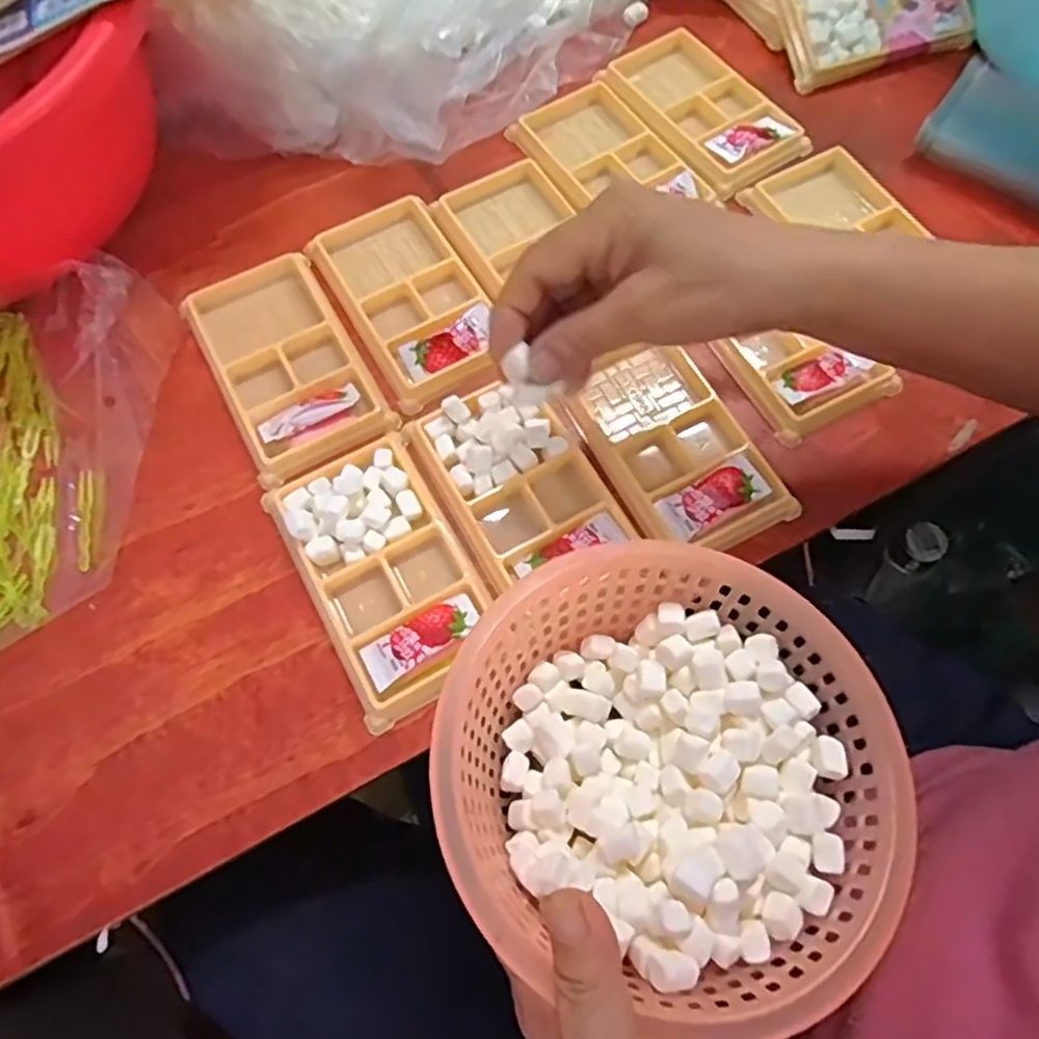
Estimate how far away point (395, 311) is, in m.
0.402
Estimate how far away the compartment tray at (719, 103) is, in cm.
47.3
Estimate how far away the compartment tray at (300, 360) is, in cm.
39.9
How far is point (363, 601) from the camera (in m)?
0.338
